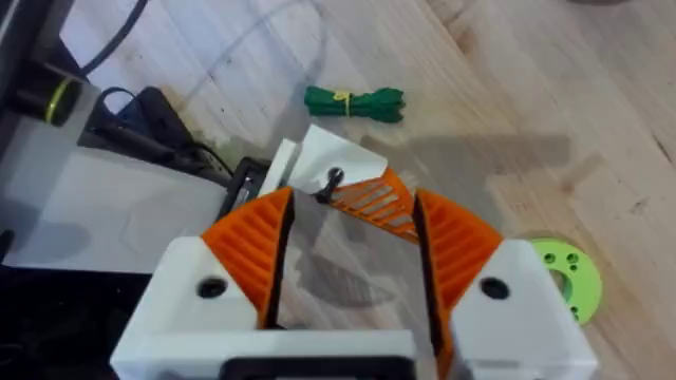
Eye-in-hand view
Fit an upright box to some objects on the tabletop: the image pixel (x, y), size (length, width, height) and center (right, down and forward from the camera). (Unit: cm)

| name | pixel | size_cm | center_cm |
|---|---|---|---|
| green tied bundle | [385, 105] | [9.7, 3.3, 2.1] | [1.7, -8.8, 39.0] |

